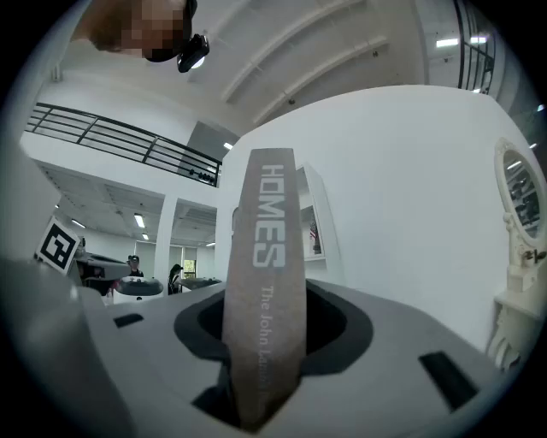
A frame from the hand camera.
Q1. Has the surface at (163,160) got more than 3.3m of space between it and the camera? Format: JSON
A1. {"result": false}

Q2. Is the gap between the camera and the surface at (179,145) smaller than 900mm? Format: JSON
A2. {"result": false}

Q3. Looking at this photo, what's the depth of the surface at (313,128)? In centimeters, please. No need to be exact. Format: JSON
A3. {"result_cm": 114}

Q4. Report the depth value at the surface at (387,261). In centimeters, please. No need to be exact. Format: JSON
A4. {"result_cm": 58}

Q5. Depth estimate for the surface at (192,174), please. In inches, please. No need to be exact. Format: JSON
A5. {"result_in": 103}

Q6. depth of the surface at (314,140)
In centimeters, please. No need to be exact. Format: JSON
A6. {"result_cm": 111}

